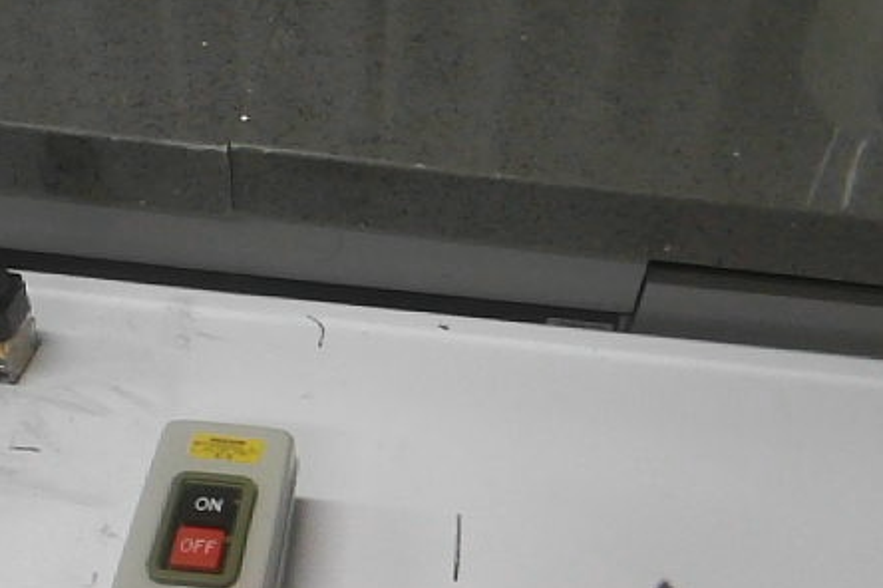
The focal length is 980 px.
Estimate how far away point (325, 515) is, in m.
0.45
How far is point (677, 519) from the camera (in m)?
0.46
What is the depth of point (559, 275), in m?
0.54
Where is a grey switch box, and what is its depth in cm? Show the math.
Position in the image: (203, 553)
Opposite edges: (129, 535), (283, 562)
Size in the image = √((283 - 129)² + (562 - 535)²) = 156 px
Actual size ≈ 5.9 cm
Distance = focal length × actual size / size in the image = 980 × 5.9 / 156 = 37.1 cm
